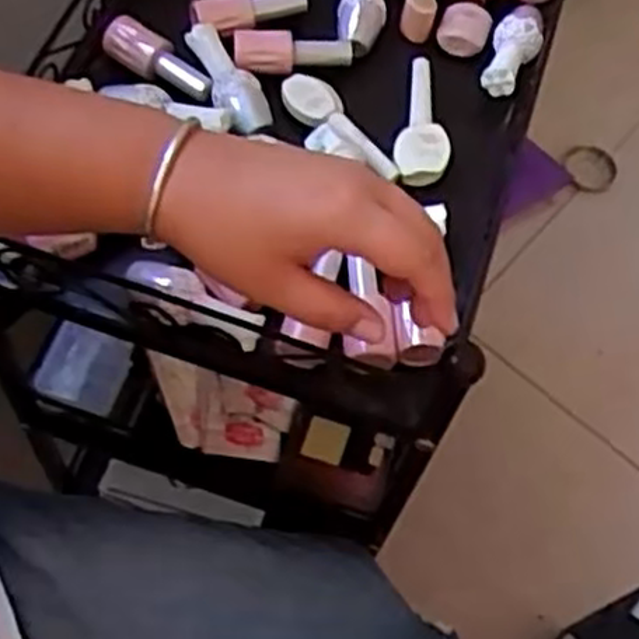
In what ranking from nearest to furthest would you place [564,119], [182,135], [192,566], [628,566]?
[182,135], [192,566], [628,566], [564,119]

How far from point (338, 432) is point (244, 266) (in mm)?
426

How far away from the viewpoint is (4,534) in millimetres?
592

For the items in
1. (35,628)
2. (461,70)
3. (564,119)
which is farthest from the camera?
(564,119)

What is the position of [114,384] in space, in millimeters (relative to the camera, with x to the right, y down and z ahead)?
(-170, 54, 805)

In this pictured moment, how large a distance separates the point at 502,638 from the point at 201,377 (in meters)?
0.58

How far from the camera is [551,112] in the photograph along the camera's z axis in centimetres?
145.7

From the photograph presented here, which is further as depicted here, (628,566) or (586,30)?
(586,30)

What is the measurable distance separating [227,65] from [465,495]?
0.75 m

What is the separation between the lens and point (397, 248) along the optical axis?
0.43 m

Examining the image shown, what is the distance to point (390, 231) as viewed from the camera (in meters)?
0.43

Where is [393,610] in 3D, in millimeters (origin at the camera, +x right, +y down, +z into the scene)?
(53, 210, 712)

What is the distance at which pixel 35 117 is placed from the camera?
0.44m

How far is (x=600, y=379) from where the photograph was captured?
4.485ft

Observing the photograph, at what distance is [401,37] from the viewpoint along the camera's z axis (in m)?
0.72

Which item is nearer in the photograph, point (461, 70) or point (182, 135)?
point (182, 135)

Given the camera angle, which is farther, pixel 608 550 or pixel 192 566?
pixel 608 550

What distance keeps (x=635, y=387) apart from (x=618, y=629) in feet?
1.70

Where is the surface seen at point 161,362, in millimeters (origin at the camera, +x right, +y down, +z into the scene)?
(-133, 36, 819)

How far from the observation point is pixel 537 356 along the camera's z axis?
1.37m

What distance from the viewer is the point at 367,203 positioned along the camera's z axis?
436 mm

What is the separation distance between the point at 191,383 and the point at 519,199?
75.2 cm

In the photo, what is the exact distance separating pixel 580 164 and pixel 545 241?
14.7 centimetres
